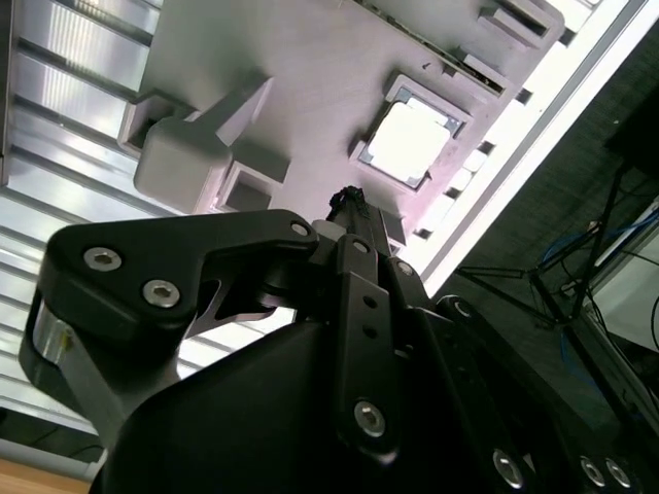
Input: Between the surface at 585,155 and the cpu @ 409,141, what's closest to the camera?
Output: the cpu @ 409,141
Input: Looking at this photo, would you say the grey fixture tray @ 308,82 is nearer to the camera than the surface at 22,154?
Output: yes
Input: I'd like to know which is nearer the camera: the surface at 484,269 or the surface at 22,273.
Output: the surface at 22,273
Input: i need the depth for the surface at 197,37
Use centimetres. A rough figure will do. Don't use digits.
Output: twenty-five centimetres
